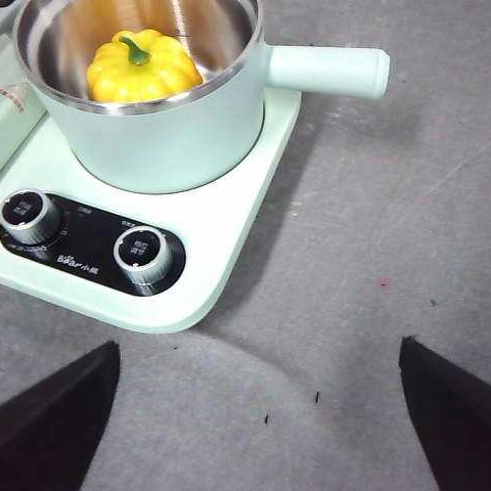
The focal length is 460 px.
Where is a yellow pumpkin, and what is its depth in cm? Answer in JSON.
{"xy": [144, 67], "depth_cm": 32.1}
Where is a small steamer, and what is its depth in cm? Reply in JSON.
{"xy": [169, 122], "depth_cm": 27.1}
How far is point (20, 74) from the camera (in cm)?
34.6
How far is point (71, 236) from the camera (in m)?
0.316
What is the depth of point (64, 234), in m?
0.316
